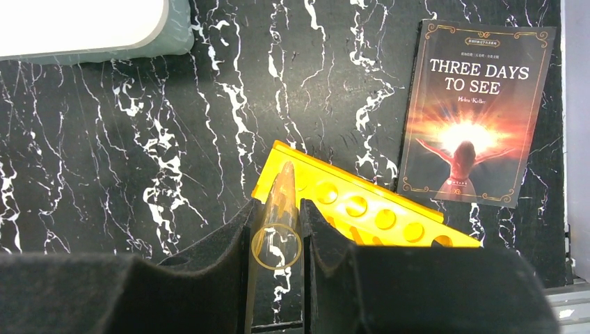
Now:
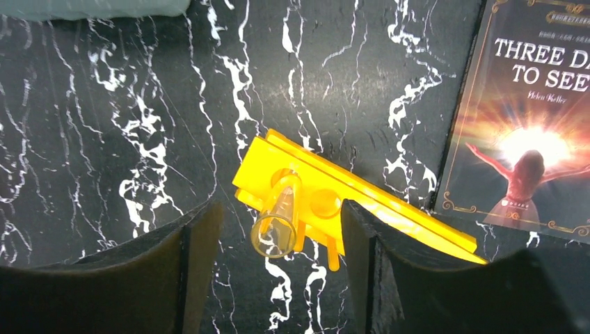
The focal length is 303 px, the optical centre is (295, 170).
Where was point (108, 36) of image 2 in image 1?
[128, 72]
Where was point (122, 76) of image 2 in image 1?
[140, 103]
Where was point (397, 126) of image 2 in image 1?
[363, 129]
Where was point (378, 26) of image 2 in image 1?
[342, 53]
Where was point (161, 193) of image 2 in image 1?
[178, 196]
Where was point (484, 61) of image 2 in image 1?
[424, 75]
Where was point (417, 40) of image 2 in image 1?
[372, 62]
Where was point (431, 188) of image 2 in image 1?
[393, 175]
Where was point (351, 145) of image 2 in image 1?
[328, 146]
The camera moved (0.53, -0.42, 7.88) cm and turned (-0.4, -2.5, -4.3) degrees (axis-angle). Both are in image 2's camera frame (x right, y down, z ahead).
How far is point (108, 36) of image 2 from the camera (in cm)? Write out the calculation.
Same point in image 1: (128, 72)
Lens distortion: small
Corrected for the turn = (128, 72) rotated by (0.4, 2.5, 4.3) degrees = (152, 60)
Disparity in x = 152 − 108 = 44 px
Pixels from centre = 152 − 295 = -143 px
Depth = (focal length × move right − pixels from centre × move ahead) ÷ disparity = (303 × 0.53 − (-143) × 7.88) ÷ 44 = (160.59 − (-1126.84)) ÷ 44 = 1287.43 ÷ 44 = 29.3 cm
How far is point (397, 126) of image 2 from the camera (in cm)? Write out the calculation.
Same point in image 1: (363, 129)
Lens distortion: small
Corrected for the turn = (363, 129) rotated by (0.4, 2.5, 4.3) degrees = (380, 132)
Disparity in x = 380 − 397 = -17 px
Pixels from centre = 380 − 295 = 85 px
Depth = (focal length × move right − pixels from centre × move ahead) ÷ disparity = (303 × 0.53 − 85 × 7.88) ÷ (-17) = (160.59 − 669.8) ÷ (-17) = -509.21 ÷ (-17) = 30.0 cm
